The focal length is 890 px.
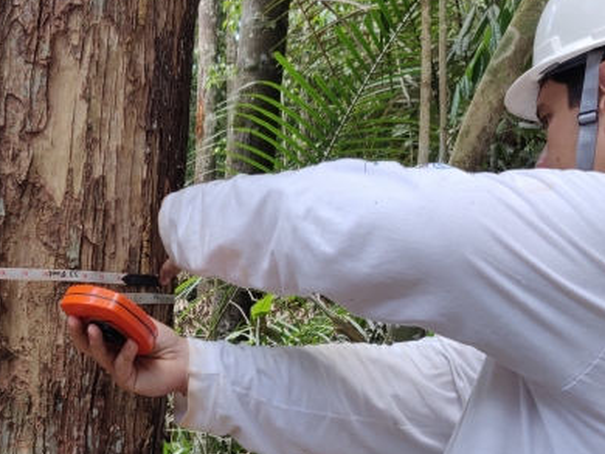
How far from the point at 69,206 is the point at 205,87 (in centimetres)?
489

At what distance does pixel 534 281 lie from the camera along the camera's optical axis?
3.63 feet

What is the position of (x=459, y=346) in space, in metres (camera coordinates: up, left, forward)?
(-0.21, -0.27, 1.57)

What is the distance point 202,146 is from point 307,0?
80 cm

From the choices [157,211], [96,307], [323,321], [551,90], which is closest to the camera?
[96,307]

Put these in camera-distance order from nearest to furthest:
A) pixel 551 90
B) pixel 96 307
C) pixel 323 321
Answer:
1. pixel 96 307
2. pixel 551 90
3. pixel 323 321

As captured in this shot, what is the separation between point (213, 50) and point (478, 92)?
16.2ft

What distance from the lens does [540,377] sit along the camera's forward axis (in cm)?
117

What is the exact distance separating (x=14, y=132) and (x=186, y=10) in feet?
1.12

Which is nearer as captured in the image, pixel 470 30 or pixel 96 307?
pixel 96 307

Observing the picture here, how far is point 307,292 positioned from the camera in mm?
1148

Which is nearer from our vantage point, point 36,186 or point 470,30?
point 36,186

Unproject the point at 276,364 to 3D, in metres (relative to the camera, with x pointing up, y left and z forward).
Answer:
(-0.21, 0.04, 1.34)

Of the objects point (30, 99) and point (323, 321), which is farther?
point (323, 321)

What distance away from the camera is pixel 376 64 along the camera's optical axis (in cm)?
308

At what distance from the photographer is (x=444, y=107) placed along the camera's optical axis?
84.0 inches

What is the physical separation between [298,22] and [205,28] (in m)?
1.71

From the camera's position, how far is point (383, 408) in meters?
1.43

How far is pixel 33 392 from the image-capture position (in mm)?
1092

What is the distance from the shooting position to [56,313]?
1.12 metres

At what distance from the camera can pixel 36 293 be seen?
1110 mm

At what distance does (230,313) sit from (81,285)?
10.0ft

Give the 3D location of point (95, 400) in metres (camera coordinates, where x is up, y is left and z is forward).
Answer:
(-0.23, 0.27, 1.14)
